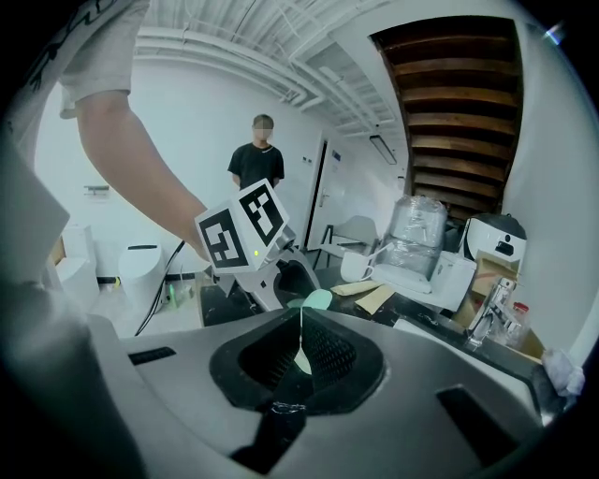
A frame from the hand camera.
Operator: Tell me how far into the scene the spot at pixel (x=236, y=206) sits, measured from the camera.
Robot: About 11.0 centimeters.
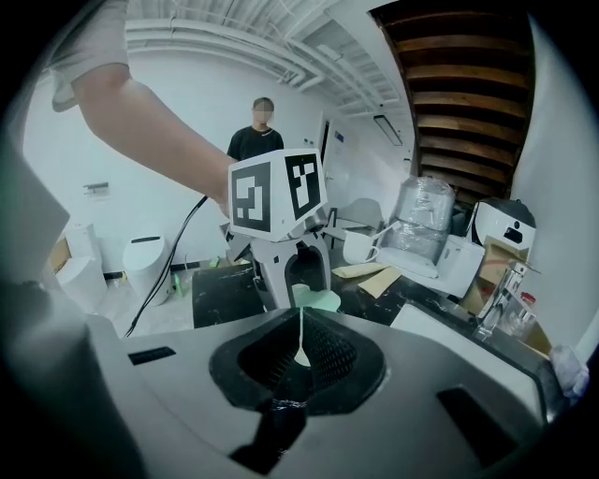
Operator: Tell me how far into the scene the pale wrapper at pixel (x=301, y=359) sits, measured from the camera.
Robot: About 14.5 centimeters.
